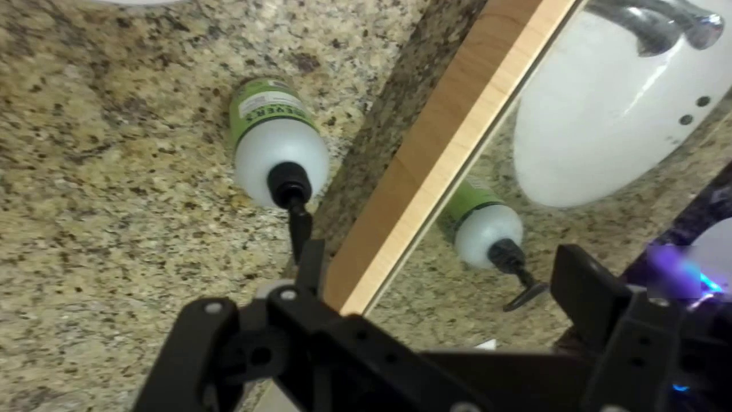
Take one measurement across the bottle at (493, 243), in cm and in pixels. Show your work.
True span: about 6.4 cm
Opposite edges: (468, 264), (521, 221)
Apparent span = sqrt((521 - 468)^2 + (264 - 221)^2) = 68 px
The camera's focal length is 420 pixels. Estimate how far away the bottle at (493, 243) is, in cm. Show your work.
Distance from the camera = focal length * true span / apparent span = 420 * 6.4 / 68 = 39.5 cm
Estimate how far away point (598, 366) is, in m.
0.082
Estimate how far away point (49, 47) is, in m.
0.311
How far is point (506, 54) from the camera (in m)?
0.270
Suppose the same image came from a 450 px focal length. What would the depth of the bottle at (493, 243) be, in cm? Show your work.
Distance from the camera = focal length * true span / apparent span = 450 * 6.4 / 68 = 42.4 cm
